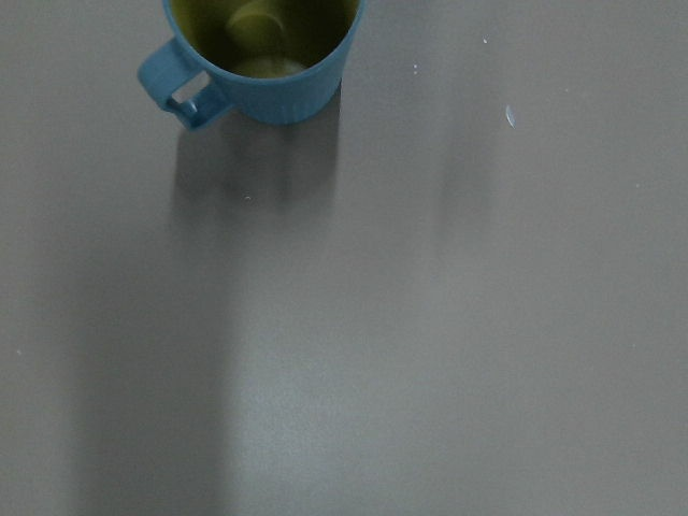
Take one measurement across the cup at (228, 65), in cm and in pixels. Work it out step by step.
True span ≈ 9.0 cm
Opposite edges: (142, 65), (344, 65)
Apparent span = 344 - 142 = 202 px
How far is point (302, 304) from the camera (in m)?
0.314
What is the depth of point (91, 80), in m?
0.293
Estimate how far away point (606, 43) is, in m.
0.319
